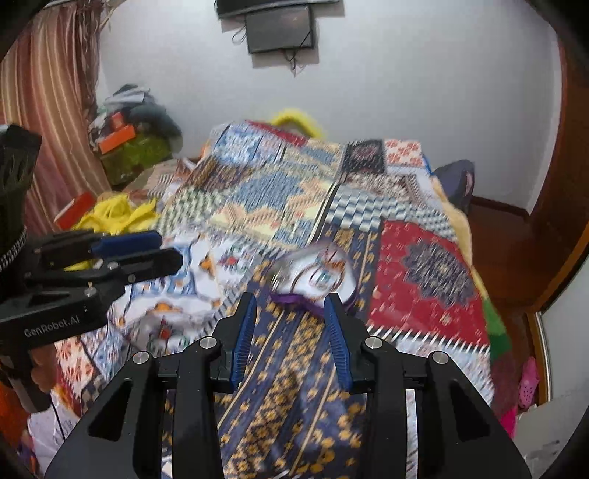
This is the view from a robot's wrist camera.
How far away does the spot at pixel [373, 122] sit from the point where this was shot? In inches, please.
That's 46.5 inches.
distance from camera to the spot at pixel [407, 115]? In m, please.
It's about 1.076 meters away.
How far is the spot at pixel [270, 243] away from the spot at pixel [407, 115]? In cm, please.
Somewhere around 131.2 centimeters.
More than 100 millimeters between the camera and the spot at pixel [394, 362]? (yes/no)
no
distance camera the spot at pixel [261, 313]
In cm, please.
Around 24.4 centimeters.
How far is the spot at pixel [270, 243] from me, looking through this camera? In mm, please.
Around 325 millimeters.
